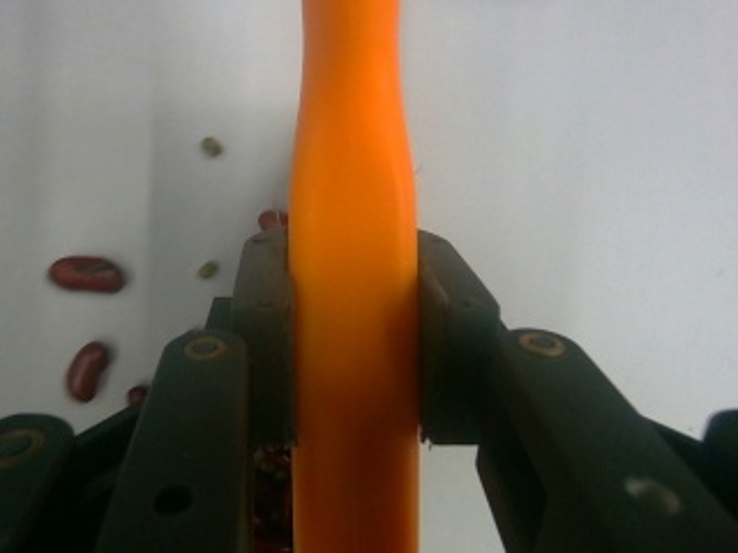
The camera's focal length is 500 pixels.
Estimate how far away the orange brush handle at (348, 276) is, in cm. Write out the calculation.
Physical size ≈ 1.7 cm
Edge pixels: (294, 277), (416, 275)
Size in pixels = sqrt((416 - 294)^2 + (277 - 275)^2) = 122 px
Distance from the camera = focal length * physical size / size in pixels = 500 * 1.7 / 122 = 7.0 cm
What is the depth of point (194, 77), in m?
0.131
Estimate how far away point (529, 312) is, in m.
0.181
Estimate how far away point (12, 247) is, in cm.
11.6
